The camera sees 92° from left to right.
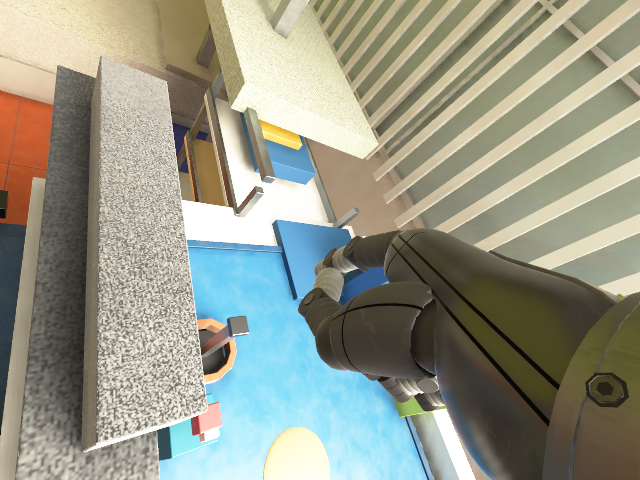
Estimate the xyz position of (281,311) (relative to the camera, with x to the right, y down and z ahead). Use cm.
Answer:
(-10.2, 18.9, 81.6)

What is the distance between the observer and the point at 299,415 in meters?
0.70

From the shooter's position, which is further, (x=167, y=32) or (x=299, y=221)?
(x=167, y=32)

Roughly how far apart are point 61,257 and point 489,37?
1.66 meters

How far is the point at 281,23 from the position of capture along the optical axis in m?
1.11

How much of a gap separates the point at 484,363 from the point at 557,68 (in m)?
1.51

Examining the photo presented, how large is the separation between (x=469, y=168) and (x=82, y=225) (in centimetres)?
137.8

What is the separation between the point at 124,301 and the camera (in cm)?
27.0

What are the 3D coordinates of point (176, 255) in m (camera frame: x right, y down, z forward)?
(-0.150, 0.016, 0.321)

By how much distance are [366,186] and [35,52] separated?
1.71 m

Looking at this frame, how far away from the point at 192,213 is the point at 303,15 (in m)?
1.21

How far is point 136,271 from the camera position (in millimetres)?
289

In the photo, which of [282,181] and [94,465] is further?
[282,181]

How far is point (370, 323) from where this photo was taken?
0.265 ft

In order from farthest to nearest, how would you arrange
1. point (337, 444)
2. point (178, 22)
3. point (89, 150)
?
point (178, 22) → point (337, 444) → point (89, 150)

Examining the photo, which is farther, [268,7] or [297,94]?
[268,7]

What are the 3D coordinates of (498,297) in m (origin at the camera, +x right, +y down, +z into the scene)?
(0.035, 0.011, 0.060)

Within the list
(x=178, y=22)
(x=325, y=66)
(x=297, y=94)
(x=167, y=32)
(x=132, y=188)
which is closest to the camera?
(x=132, y=188)

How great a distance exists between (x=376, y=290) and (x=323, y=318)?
32 mm

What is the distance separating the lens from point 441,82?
1464mm

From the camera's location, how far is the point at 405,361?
0.246 feet

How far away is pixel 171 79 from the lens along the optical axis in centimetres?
161.3

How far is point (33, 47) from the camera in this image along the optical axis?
52.15 inches
